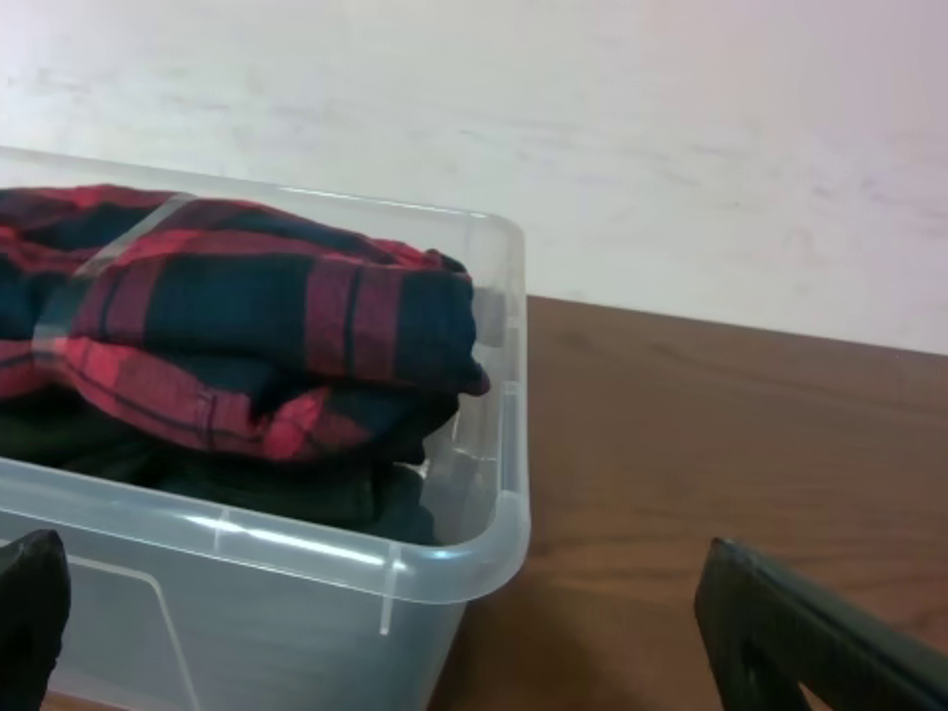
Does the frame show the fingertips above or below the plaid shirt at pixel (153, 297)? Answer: Below.
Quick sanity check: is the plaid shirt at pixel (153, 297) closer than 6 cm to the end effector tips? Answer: No.
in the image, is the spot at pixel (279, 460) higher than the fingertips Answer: Yes.
